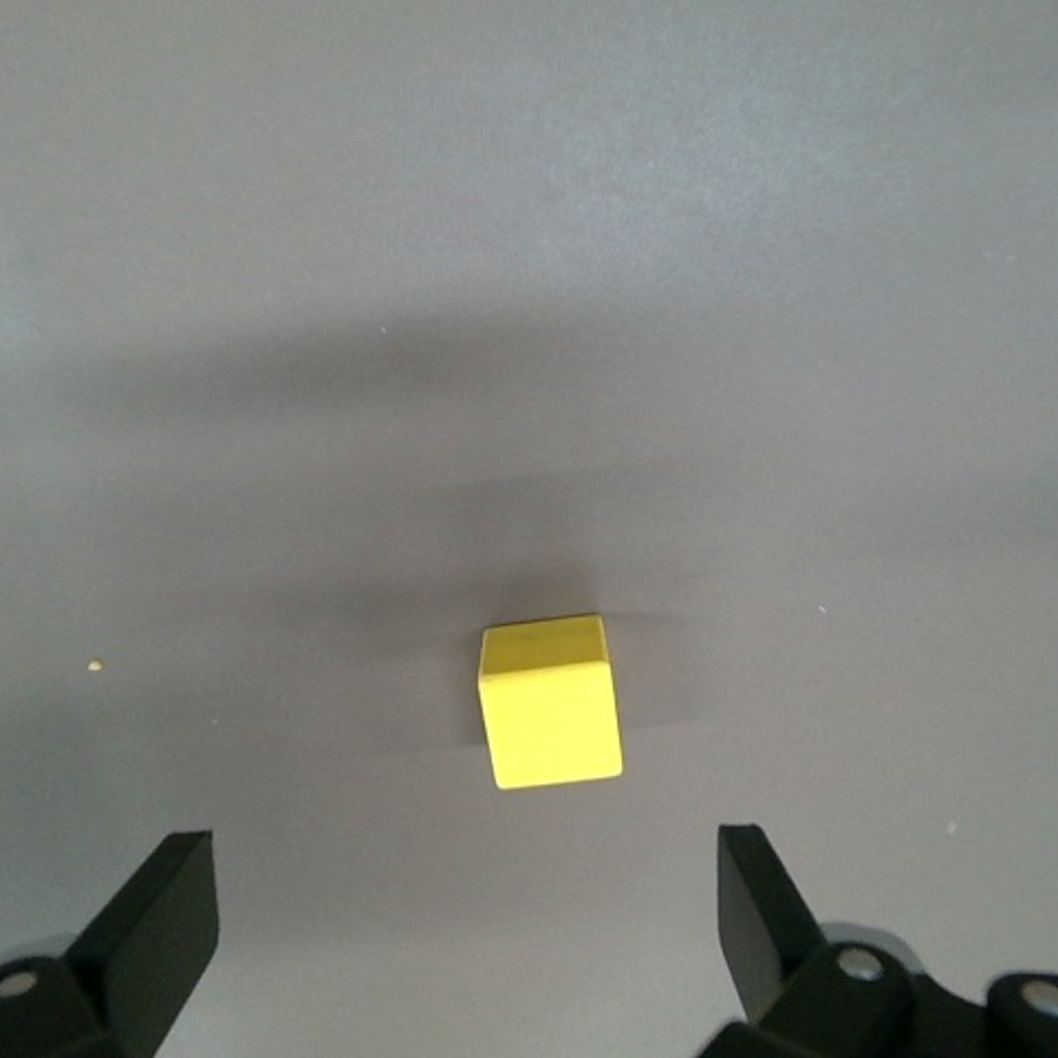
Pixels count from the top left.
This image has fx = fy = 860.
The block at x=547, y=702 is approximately 5 centimeters in width.
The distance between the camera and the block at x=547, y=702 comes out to 32 centimeters.
